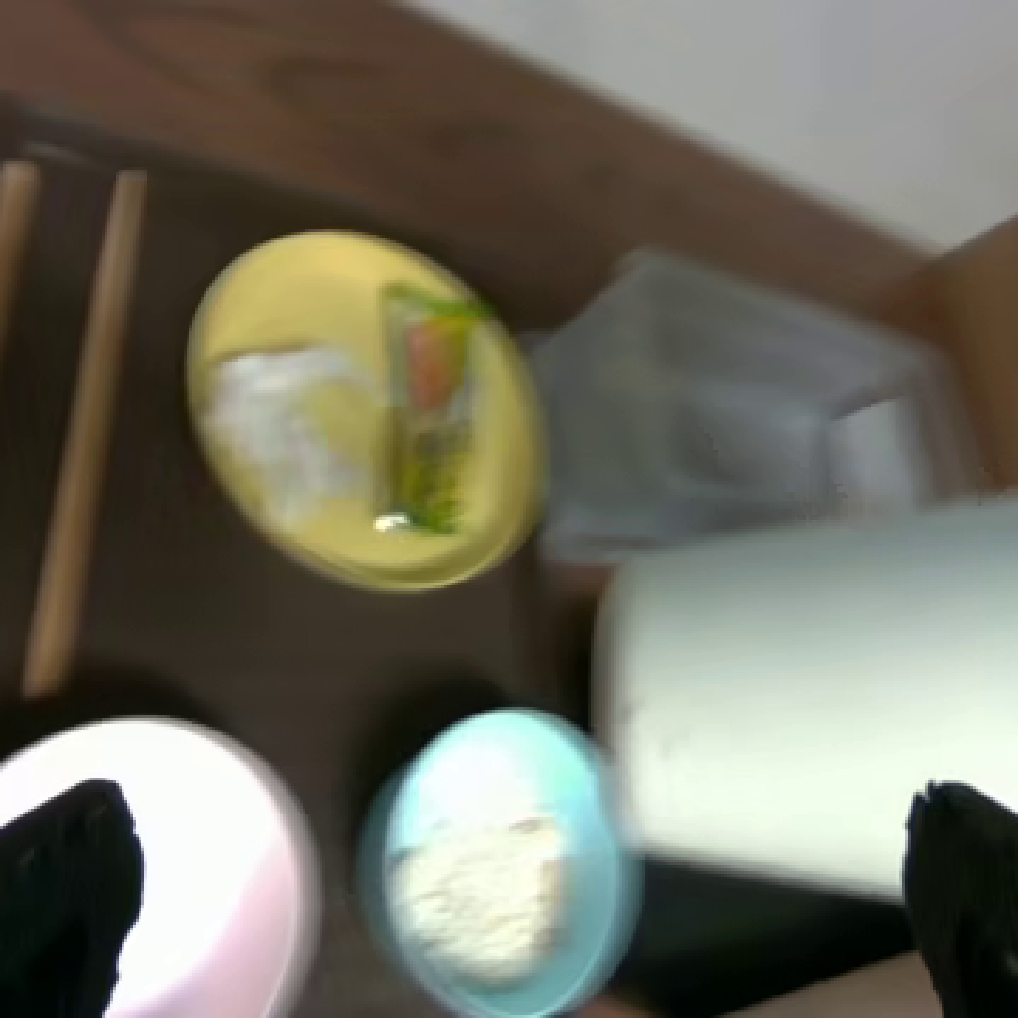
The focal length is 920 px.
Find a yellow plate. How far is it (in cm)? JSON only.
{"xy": [298, 295], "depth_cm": 45.1}
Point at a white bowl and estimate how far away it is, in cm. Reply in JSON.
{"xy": [216, 948], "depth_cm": 32.8}
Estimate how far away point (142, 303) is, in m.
0.406
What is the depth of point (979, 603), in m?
0.138
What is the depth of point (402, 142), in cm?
54.5
